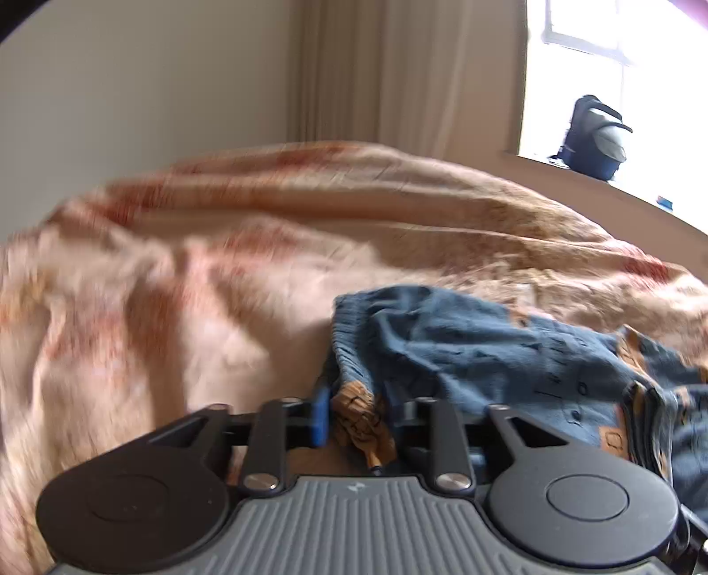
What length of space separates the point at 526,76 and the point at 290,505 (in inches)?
70.00

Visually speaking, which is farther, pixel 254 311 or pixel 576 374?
pixel 254 311

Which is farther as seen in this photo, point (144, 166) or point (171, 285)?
point (144, 166)

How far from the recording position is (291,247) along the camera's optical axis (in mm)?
326

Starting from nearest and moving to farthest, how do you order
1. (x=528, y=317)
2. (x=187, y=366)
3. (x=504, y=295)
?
(x=187, y=366), (x=528, y=317), (x=504, y=295)

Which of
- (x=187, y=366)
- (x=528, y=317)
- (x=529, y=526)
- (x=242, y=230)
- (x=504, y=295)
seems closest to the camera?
(x=529, y=526)

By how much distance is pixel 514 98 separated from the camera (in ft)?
4.023

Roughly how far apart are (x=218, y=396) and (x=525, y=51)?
70.85 inches

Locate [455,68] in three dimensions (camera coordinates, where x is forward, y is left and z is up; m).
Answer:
(1.223, -0.464, 1.148)

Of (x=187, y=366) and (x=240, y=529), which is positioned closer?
(x=240, y=529)

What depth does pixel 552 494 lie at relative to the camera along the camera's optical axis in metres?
0.051

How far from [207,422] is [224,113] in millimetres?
1889

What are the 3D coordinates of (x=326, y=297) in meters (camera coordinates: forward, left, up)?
(0.251, 0.024, 0.008)

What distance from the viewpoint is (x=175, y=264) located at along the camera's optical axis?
0.272 meters

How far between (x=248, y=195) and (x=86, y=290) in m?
0.233

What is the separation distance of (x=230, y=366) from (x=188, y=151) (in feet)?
5.475

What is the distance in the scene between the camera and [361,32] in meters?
1.323

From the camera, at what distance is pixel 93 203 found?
39.6 centimetres

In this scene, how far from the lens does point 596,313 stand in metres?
0.254

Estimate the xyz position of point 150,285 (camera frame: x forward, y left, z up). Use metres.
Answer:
(0.241, 0.177, 0.019)

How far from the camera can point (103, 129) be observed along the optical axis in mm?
964

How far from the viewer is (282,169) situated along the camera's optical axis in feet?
1.426

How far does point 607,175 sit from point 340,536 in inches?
74.29
